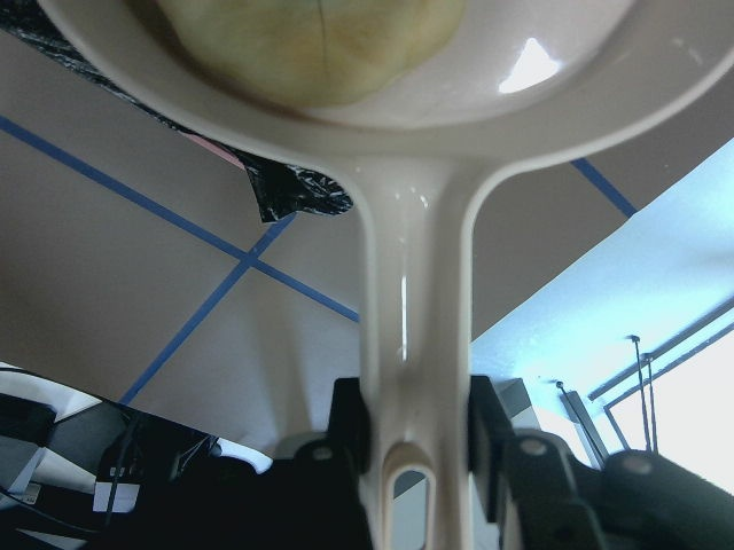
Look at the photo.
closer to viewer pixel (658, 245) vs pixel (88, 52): pixel (88, 52)
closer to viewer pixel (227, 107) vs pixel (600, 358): pixel (227, 107)
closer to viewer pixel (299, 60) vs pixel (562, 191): pixel (299, 60)
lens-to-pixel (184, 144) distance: 38.7 centimetres
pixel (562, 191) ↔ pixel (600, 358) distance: 161.4 centimetres
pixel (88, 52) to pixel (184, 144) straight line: 26.2 centimetres
